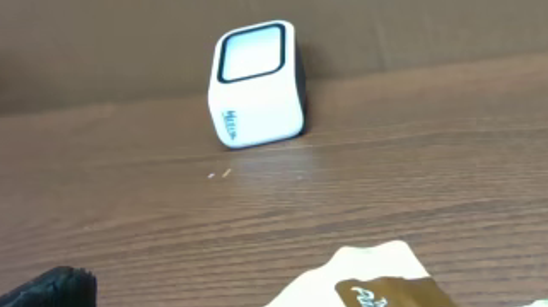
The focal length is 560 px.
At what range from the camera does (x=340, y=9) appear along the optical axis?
0.615 meters

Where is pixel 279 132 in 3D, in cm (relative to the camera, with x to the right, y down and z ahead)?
(0.7, -2.2, 55.3)

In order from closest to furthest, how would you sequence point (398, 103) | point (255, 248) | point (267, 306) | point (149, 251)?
point (267, 306) < point (255, 248) < point (149, 251) < point (398, 103)

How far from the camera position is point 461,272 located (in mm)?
337

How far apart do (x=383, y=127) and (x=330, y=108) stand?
87 millimetres

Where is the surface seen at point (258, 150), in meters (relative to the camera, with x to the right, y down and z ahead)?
(-0.013, -0.003, 0.555)

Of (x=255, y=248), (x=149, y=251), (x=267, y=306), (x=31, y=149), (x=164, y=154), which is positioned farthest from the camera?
(x=31, y=149)

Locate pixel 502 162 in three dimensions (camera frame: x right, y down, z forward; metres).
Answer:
(0.178, 0.008, 0.413)

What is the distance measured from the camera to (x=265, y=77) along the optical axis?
0.544m

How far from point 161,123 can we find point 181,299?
0.325 m

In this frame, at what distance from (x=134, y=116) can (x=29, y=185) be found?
145 millimetres

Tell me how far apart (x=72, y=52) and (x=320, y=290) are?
60.7 centimetres

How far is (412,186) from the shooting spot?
425 millimetres

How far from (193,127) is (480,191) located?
35.7 centimetres

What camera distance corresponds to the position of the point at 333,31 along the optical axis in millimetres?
635

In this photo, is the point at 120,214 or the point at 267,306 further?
the point at 120,214

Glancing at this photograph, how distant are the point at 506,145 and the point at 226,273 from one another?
0.239 m

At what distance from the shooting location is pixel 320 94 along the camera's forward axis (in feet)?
2.067

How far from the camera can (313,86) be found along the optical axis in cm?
65.5

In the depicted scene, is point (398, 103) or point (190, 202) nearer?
point (190, 202)

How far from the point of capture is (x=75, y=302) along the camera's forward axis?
3.90 inches

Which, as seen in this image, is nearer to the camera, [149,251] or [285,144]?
[149,251]

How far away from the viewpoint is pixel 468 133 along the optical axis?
0.463 metres
